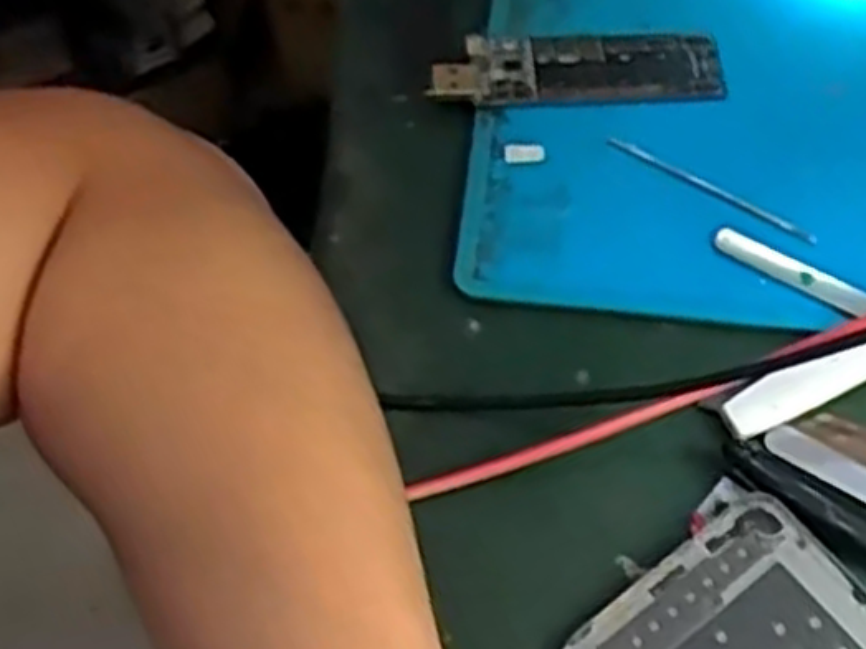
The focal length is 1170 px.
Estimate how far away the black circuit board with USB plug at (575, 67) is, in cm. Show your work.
Edge pixels: (430, 70), (722, 70)
True size ≈ 9.4 cm
Size in the image = 722 - 430 = 292 px
Depth = focal length × true size / size in the image = 1170 × 9.4 / 292 = 37.7 cm
